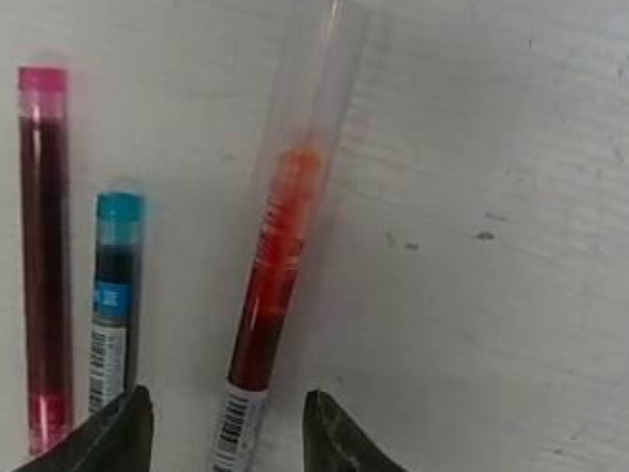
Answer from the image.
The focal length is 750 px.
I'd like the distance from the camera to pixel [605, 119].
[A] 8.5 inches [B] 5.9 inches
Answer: B
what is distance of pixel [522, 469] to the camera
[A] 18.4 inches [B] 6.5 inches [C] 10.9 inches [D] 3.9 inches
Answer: B
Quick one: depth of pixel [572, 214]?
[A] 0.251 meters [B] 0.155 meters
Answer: B
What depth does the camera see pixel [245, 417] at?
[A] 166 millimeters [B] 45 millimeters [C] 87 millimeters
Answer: A
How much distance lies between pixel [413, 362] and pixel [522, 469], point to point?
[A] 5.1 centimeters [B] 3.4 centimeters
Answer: B
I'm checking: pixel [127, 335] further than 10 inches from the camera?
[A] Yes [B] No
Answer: B
